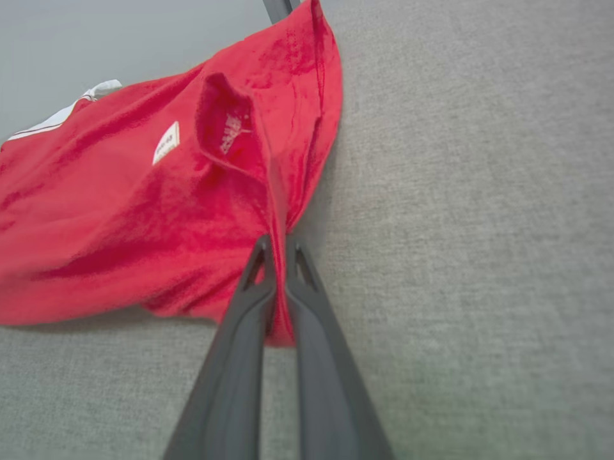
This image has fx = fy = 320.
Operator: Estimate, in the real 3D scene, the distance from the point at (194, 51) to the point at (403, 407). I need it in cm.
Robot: 75.2
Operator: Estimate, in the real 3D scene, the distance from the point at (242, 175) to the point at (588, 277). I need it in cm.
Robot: 13.3
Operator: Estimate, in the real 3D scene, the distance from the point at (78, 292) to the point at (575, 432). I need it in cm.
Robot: 20.3
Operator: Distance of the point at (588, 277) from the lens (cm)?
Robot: 10.3
